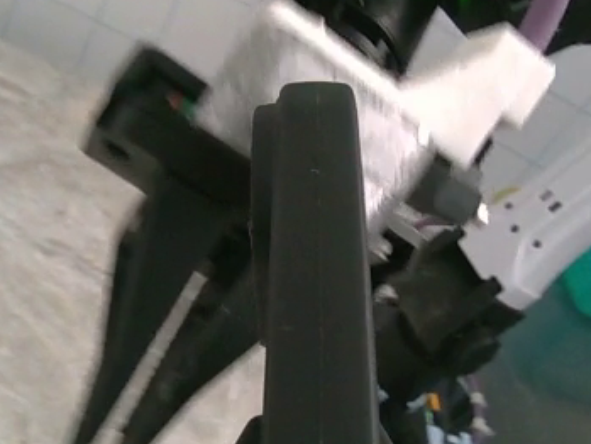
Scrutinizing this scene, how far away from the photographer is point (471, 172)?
12.9 cm

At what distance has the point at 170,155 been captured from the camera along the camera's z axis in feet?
0.56

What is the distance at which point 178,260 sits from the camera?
17.0cm

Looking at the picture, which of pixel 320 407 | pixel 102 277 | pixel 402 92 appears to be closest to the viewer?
pixel 320 407

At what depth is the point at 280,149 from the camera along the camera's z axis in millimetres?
79

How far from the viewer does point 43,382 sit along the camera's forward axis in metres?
0.41

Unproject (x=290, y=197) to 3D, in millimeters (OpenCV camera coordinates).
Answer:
(-1, -3, 74)

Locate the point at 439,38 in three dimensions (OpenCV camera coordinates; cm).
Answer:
(14.5, -18.5, 66.5)

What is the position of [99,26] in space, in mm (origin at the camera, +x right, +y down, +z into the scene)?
(-204, -203, 690)

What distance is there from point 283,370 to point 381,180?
0.214ft

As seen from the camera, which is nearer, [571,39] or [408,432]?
[571,39]

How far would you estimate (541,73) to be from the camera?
134 mm

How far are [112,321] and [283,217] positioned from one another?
110 mm

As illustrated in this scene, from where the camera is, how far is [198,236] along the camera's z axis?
171 mm

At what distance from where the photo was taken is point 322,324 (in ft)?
0.21

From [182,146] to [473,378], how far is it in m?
0.52

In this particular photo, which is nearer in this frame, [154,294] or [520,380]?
[154,294]

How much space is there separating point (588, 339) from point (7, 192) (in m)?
0.66

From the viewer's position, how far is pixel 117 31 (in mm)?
692

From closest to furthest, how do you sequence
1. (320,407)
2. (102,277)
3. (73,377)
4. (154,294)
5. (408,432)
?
(320,407)
(154,294)
(73,377)
(102,277)
(408,432)

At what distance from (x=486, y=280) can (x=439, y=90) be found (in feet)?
1.12

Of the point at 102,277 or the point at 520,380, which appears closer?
the point at 102,277

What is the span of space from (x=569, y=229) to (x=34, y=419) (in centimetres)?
35.1
